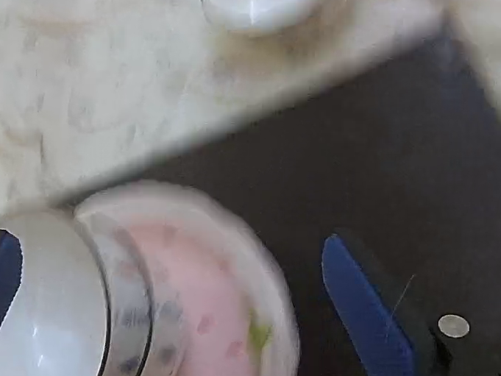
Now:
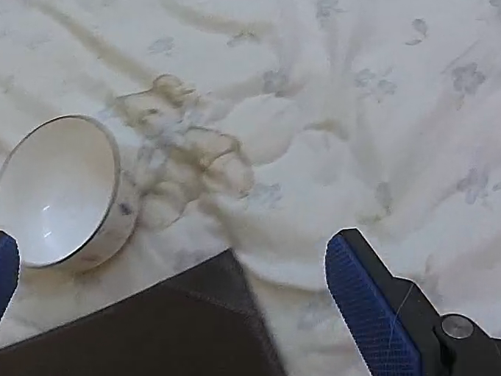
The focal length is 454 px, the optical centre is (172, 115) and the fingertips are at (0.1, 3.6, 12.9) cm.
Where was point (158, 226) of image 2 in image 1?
[372, 1]
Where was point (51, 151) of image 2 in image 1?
out of view
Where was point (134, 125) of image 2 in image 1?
out of view
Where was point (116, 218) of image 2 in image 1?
out of view
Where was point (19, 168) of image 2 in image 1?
out of view
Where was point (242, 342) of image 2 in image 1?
[465, 105]
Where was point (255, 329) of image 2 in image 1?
[477, 89]
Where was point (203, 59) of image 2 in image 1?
out of view
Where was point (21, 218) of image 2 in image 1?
out of view
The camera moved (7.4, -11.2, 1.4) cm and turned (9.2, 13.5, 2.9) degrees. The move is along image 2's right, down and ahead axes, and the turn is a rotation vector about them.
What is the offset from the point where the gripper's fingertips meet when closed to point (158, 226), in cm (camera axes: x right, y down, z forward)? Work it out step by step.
In image 1: (372, 1)
Lens distortion: too large to triangulate
Depth by eye ≈ 31.0 cm
Right of the camera ≈ -0.9 cm
Down from the camera ≈ 7.8 cm
Offset = (right, down, depth) - fingertips = (-0.9, 7.8, 31.0) - (0.1, 3.6, 12.9) = (-1.0, 4.2, 18.1) cm
Between the fingers? no
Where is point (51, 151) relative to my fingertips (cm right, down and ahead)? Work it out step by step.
In image 1: out of view, so can't triangulate
Depth by eye ≈ 34.2 cm
Right of the camera ≈ -9.4 cm
Down from the camera ≈ 2.8 cm
Offset = (right, down, depth) - fingertips = (-9.4, 2.8, 34.2) - (0.1, 3.6, 12.9) = (-9.5, -0.8, 21.3) cm
Between the fingers? no
